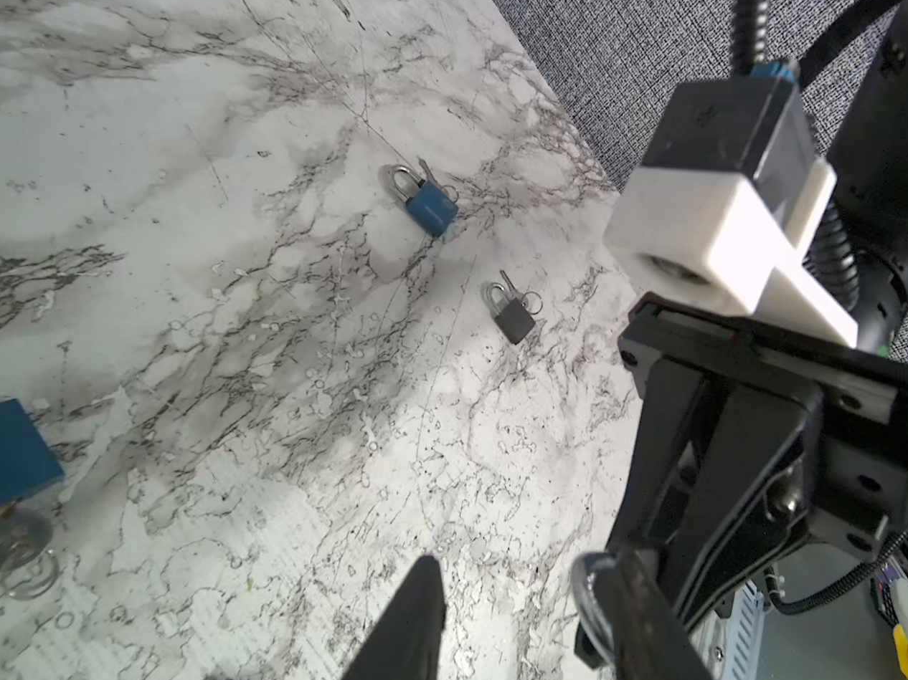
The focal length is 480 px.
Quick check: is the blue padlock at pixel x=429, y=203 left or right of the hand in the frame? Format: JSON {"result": "left"}
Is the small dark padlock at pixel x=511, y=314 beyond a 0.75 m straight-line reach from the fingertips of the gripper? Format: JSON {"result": false}
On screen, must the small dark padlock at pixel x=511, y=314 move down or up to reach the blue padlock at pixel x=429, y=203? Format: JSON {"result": "up"}
